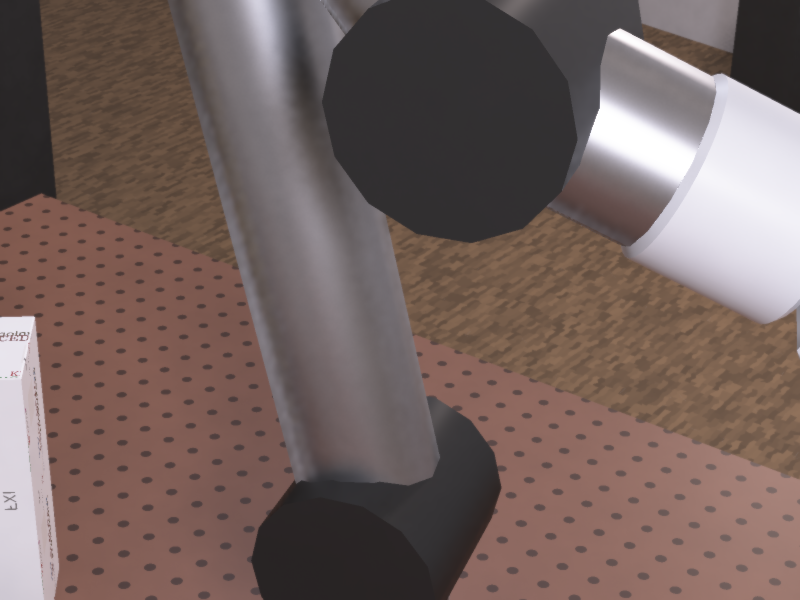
**Question:** So is pixel 647,82 further from the camera than 30 inches, would you say?
**Answer:** Nope

**Question:** Could you estimate how far pixel 656,110 is from the camera?
**Answer:** About 22.1 inches

**Question:** Depth to pixel 280,247, please.
**Answer:** About 27.1 inches

**Question:** How far does pixel 50,493 lie from the point of view of this shot?
**Answer:** About 37.8 inches

**Question:** farther from camera: pixel 1,535 than pixel 445,149?
**Answer:** Yep

**Question:** Camera-to-pixel 58,380 range?
**Answer:** About 46.5 inches

